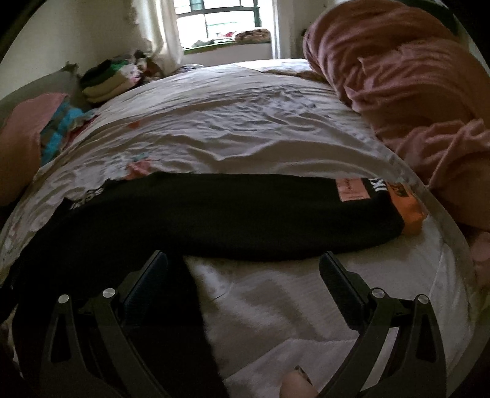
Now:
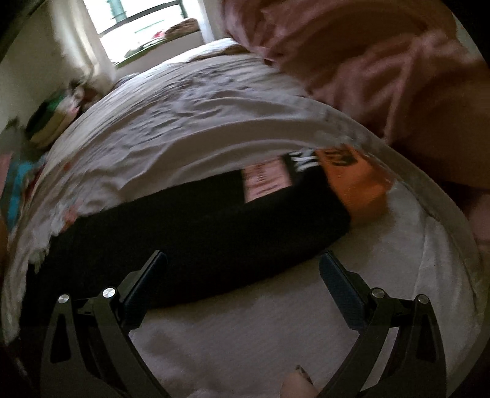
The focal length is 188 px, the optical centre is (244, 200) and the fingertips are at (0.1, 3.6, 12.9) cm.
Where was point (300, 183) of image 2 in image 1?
[376, 198]
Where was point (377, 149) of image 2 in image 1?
[421, 191]
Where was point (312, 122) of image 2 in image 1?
[381, 161]
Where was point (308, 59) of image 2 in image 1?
[385, 113]
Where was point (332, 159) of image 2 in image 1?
[394, 190]
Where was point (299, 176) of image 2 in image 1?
[376, 194]
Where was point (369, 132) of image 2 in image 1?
[418, 179]
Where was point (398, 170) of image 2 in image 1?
[430, 209]
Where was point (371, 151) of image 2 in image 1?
[415, 192]
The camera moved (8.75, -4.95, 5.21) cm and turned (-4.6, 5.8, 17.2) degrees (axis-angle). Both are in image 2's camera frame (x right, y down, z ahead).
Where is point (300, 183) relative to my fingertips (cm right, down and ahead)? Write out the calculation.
Match in image 1: (376, 198)
Lens distortion: too large to triangulate
Depth ≈ 15.3 cm
Right of the camera ≈ 4.7 cm
Down from the camera ≈ -1.5 cm
From the fingertips = (right, down, depth) − fingertips = (4.7, -1.5, 15.3) − (0.1, 3.6, 12.9) = (4.6, -5.1, 2.4) cm
Between the fingers? no
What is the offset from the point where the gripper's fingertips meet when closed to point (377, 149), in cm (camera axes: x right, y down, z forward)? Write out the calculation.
Match in image 1: (421, 191)
Lens distortion: too large to triangulate
Depth ≈ 15.2 cm
Right of the camera ≈ 13.7 cm
Down from the camera ≈ -5.3 cm
From the fingertips = (right, down, depth) − fingertips = (13.7, -5.3, 15.2) − (0.1, 3.6, 12.9) = (13.6, -8.9, 2.3) cm
Between the fingers? no
